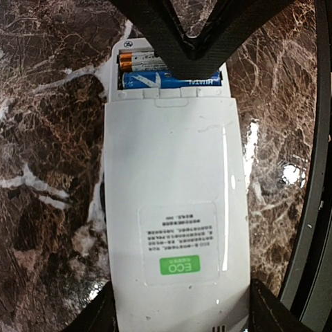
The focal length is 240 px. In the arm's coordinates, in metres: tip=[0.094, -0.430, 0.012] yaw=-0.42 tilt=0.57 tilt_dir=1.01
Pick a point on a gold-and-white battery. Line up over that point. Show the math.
Gold-and-white battery: pixel (140, 62)
Where the gripper would land: (184, 292)
Offset right in the image ≈ -0.018 m
Offset up in the image ≈ 0.100 m
Image right, in the arm's axes = (cos(yaw), sin(yaw)) = (cos(-0.42), sin(-0.42)) = (0.913, -0.408)
Image up, in the arm's axes = (-sin(yaw), cos(yaw)) = (0.408, 0.913)
Move = offset right * image right + offset up * image up = -0.018 * (0.913, -0.408) + 0.100 * (0.408, 0.913) = (0.024, 0.099) m
New position = tip + move = (0.094, -0.430) + (0.024, 0.099) = (0.118, -0.331) m
Length of the move = sqrt(0.024^2 + 0.099^2) = 0.102 m
Lined up before moving (within 0.02 m)? 0.102 >= 0.02, so no
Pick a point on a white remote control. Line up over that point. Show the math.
White remote control: pixel (178, 229)
Where the gripper would land: (184, 292)
Offset right in the image ≈ -0.002 m
Offset up in the image ≈ 0.030 m
Image right, in the arm's axes = (cos(yaw), sin(yaw)) = (cos(-0.42), sin(-0.42)) = (0.913, -0.408)
Image up, in the arm's axes = (-sin(yaw), cos(yaw)) = (0.408, 0.913)
Move = offset right * image right + offset up * image up = -0.002 * (0.913, -0.408) + 0.030 * (0.408, 0.913) = (0.010, 0.028) m
New position = tip + move = (0.094, -0.430) + (0.010, 0.028) = (0.104, -0.402) m
Length of the move = sqrt(0.010^2 + 0.028^2) = 0.030 m
Lined up before moving (within 0.02 m)? 0.030 >= 0.02, so no
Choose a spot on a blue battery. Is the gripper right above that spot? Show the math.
Blue battery: pixel (171, 81)
Where the gripper would land: (184, 292)
Offset right in the image ≈ -0.005 m
Offset up in the image ≈ 0.089 m
Image right, in the arm's axes = (cos(yaw), sin(yaw)) = (cos(-0.42), sin(-0.42)) = (0.913, -0.408)
Image up, in the arm's axes = (-sin(yaw), cos(yaw)) = (0.408, 0.913)
Move = offset right * image right + offset up * image up = -0.005 * (0.913, -0.408) + 0.089 * (0.408, 0.913) = (0.032, 0.083) m
New position = tip + move = (0.094, -0.430) + (0.032, 0.083) = (0.126, -0.347) m
Length of the move = sqrt(0.032^2 + 0.083^2) = 0.089 m
Lined up (within 0.02 m)? 0.089 >= 0.02, so no
